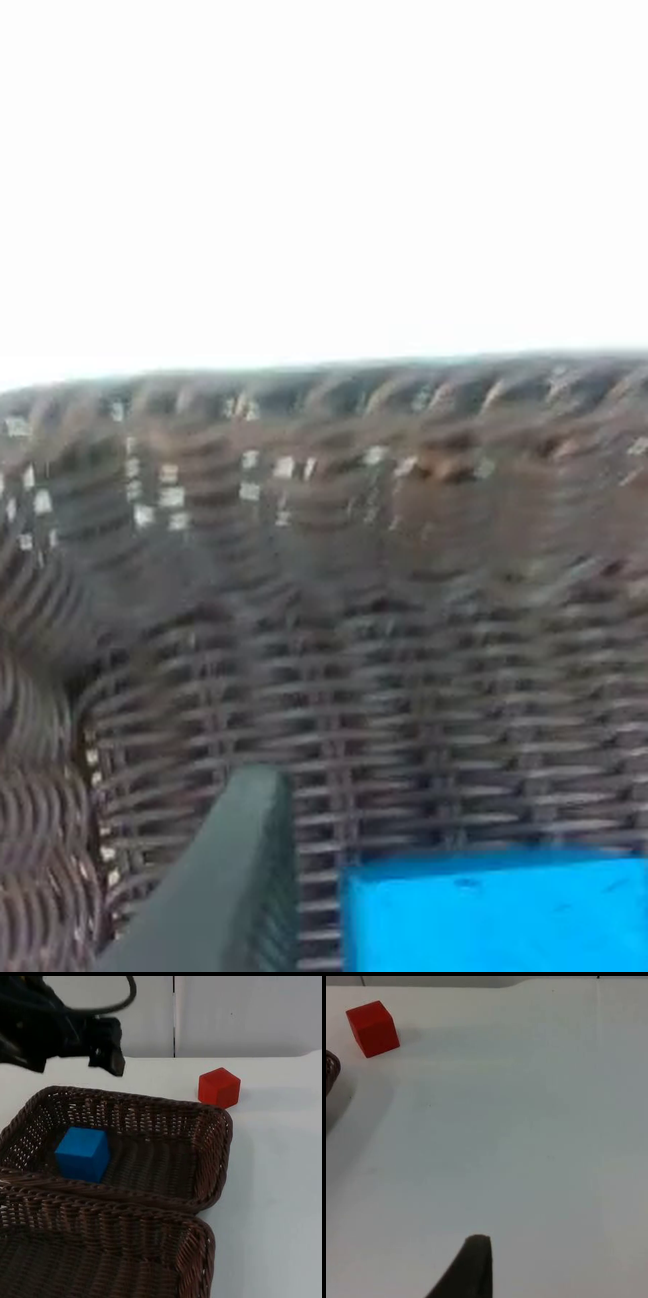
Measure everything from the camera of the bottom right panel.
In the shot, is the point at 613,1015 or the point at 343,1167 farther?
the point at 613,1015

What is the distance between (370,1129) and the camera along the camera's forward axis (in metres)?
0.531

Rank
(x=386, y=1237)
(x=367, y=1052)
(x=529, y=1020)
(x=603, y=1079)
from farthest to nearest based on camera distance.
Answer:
1. (x=529, y=1020)
2. (x=367, y=1052)
3. (x=603, y=1079)
4. (x=386, y=1237)

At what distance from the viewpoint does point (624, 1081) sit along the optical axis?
0.557 metres

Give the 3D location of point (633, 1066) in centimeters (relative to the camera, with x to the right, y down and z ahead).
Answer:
(19.2, -9.3, 57.4)

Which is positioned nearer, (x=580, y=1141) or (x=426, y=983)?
(x=580, y=1141)

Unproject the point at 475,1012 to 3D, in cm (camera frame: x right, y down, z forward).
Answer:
(-1.8, -19.0, 67.9)

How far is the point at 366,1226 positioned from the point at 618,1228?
0.248 metres

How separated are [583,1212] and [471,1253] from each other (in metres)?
0.352

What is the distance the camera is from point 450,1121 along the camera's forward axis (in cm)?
53.1

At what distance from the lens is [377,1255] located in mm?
422

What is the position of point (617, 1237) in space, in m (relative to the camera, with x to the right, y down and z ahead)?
(0.125, 0.096, 0.414)

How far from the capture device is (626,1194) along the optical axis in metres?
0.446

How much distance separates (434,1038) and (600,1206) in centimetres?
35.0

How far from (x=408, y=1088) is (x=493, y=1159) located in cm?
16.4

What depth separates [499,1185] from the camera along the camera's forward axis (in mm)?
464

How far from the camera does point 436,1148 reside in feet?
1.653

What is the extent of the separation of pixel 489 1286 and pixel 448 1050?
55.3cm

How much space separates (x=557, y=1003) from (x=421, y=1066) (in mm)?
239

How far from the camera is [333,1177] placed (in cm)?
48.8

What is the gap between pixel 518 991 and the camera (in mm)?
711

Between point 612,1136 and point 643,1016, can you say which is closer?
point 612,1136

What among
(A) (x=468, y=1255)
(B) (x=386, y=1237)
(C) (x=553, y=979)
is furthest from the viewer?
(C) (x=553, y=979)
